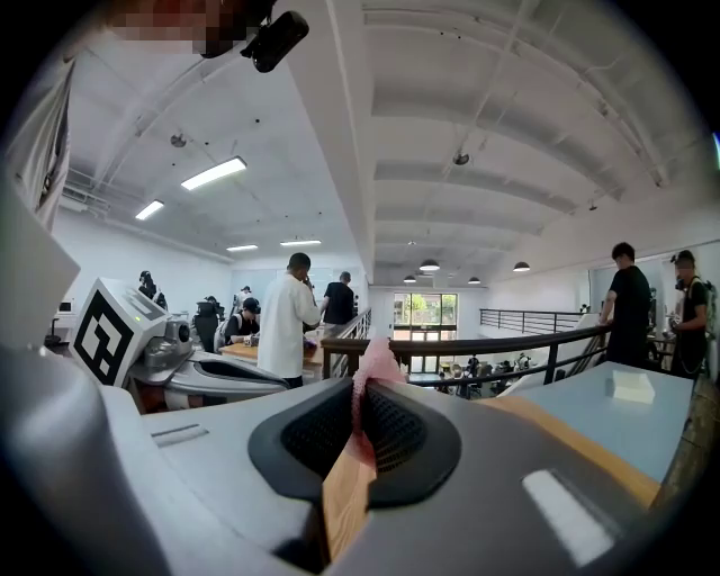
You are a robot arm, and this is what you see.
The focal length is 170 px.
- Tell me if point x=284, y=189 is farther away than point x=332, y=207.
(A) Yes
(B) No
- B
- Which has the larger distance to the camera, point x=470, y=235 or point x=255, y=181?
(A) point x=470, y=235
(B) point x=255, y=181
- A
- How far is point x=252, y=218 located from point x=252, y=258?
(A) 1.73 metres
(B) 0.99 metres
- A
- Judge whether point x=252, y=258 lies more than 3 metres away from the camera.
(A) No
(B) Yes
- B
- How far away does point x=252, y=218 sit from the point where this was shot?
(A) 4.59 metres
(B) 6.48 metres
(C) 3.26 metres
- A
